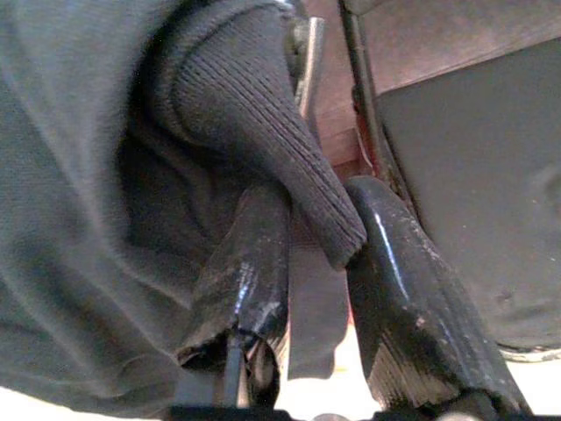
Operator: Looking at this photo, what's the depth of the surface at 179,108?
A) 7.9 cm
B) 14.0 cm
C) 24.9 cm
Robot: A) 7.9 cm
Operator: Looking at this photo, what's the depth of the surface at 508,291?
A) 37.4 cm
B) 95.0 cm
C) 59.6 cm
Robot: A) 37.4 cm
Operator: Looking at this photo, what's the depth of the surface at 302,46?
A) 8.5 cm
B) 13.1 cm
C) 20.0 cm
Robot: A) 8.5 cm
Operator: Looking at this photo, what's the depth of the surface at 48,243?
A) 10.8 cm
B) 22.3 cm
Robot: A) 10.8 cm
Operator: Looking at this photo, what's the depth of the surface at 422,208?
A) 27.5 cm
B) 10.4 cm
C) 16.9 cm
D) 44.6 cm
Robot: D) 44.6 cm
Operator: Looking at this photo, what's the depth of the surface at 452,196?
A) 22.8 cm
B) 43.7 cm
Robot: B) 43.7 cm
